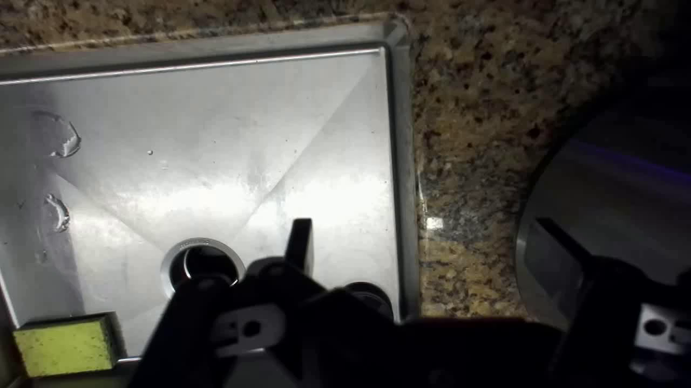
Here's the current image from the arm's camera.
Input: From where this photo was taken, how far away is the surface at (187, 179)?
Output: 494mm
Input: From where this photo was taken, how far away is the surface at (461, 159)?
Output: 325mm
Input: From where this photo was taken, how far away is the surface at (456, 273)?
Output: 350mm
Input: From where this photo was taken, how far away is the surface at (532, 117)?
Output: 317mm
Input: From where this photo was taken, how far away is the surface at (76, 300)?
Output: 536mm
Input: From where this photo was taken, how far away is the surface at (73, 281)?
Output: 530mm
